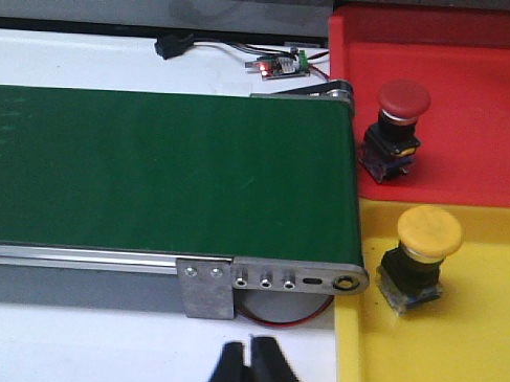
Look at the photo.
**Planning a pinch grasp on the yellow button at (428, 230): how wide is it in mm? No need to be exact. Format: JSON**
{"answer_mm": 37}

**From this photo, how wide is the red button at (402, 98) in mm? No need to be exact. Format: JSON**
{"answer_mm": 36}

**From the camera, how far is the shallow red plastic tray in mm? No need to be exact. Format: JSON**
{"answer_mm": 465}

**Pick the farther one: the red button at (402, 98) or the yellow button at (428, 230). Format: JSON**
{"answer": "red button"}

**Estimate the true distance between the shallow red plastic tray at (501, 131) and the red button at (402, 98). Measure in mm. No need to be exact. Format: JSON**
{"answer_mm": 145}

